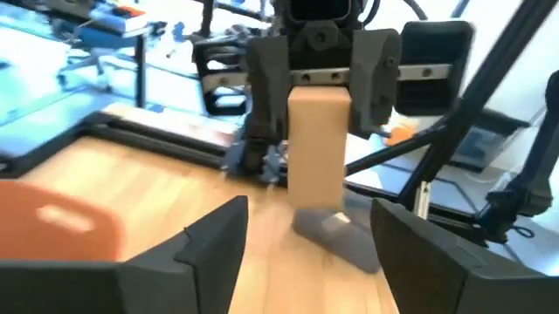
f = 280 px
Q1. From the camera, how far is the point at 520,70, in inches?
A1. Roughly 110.0 inches.

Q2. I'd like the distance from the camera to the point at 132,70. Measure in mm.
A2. 3048 millimeters or so.

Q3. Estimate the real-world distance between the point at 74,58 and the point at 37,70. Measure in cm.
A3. Approximately 32.7 centimeters.

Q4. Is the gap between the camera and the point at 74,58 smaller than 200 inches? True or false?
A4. True

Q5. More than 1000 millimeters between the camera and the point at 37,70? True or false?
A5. True

